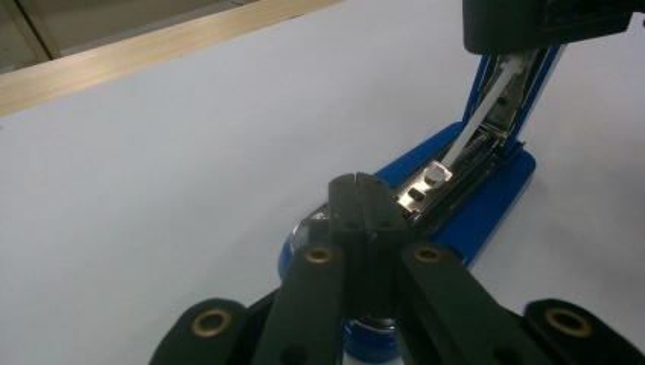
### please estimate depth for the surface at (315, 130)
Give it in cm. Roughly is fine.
The camera is 19 centimetres from the surface at (315, 130).

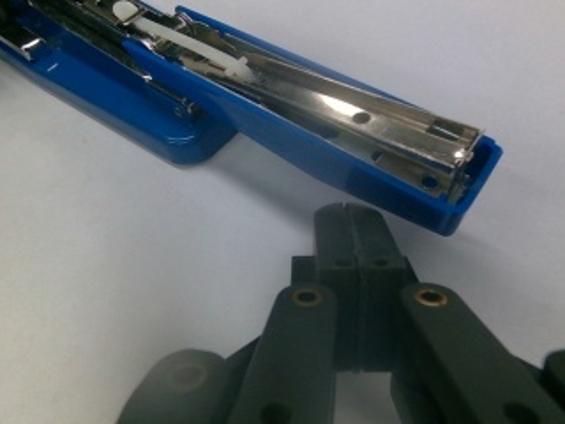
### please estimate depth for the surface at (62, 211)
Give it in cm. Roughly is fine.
The camera is 13 centimetres from the surface at (62, 211).

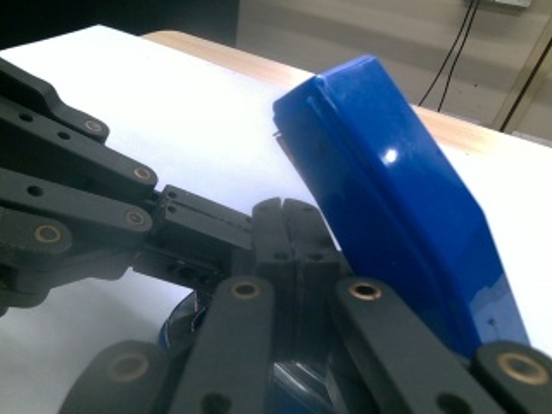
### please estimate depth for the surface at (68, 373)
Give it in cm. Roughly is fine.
The camera is 12 centimetres from the surface at (68, 373).

